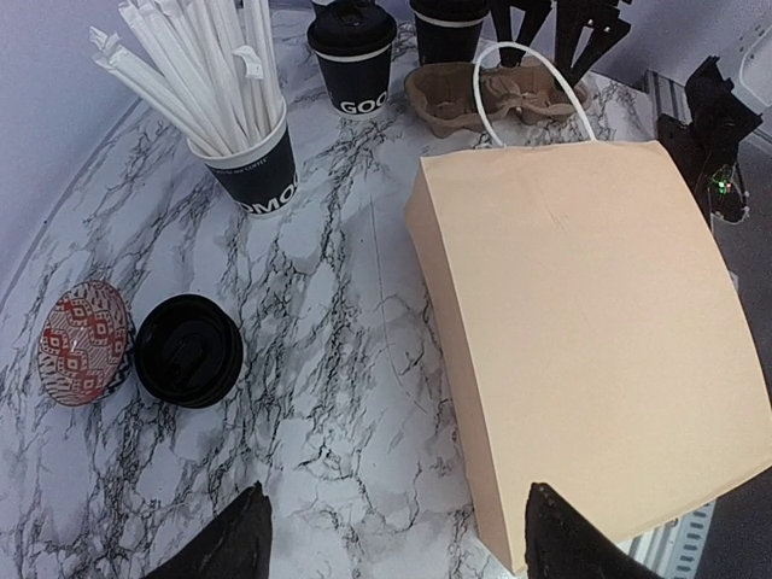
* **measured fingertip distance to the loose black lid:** 274 millimetres
